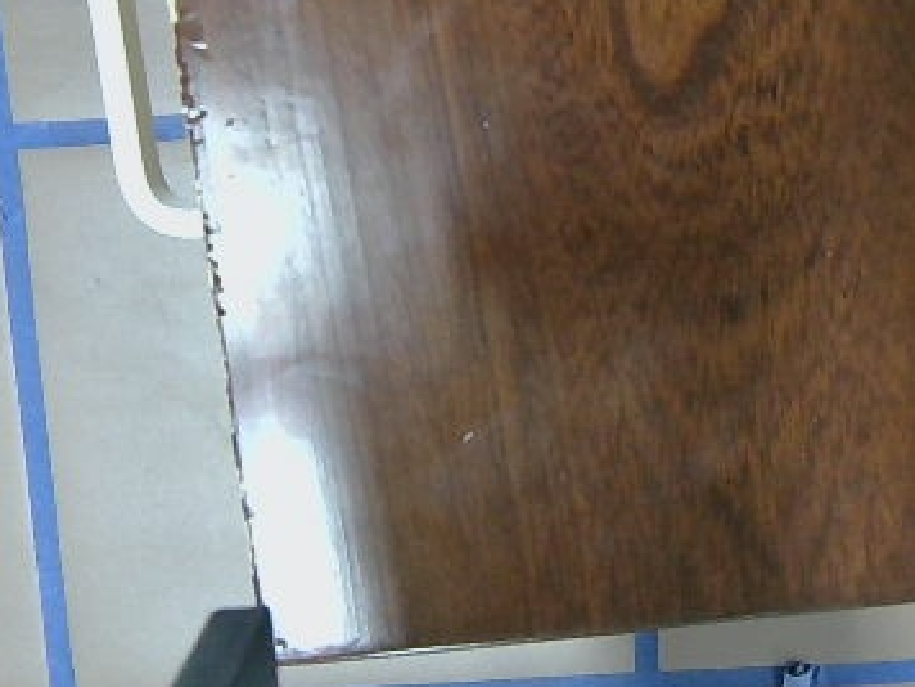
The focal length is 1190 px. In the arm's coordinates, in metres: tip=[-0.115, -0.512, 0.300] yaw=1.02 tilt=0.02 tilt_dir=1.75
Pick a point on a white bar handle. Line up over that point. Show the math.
White bar handle: at (129, 155)
Going straight down, the gripper lands at: (593, 414)
Error right in the picture ≈ -0.118 m
Error up in the picture ≈ 0.056 m
Picture right, in the arm's axes = (cos(yaw), sin(yaw)) = (cos(1.02), sin(1.02)) = (0.523, 0.852)
Picture up, in the arm's axes = (-sin(yaw), cos(yaw)) = (-0.852, 0.523)
Move = error right × picture right + error up × picture up = -0.118 × (0.523, 0.852) + 0.056 × (-0.852, 0.523) = (-0.109, -0.071) m
Goal = tip + move = (-0.115, -0.512) + (-0.109, -0.071) = (-0.224, -0.583) m
Distance to move = √((-0.109)² + (-0.071)²) = 0.130 m
Already lined up (within 0.02 m)? 0.130 ≥ 0.02, so no
